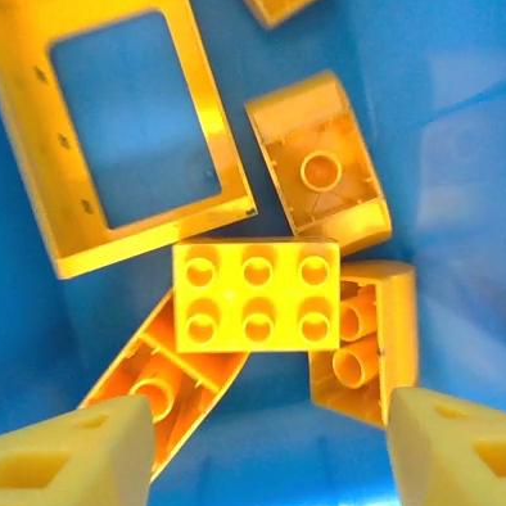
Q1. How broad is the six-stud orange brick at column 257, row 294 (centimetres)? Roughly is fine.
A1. 3 centimetres

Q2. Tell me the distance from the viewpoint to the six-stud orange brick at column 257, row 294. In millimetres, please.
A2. 144 millimetres

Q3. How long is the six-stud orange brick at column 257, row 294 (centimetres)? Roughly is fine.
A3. 5 centimetres

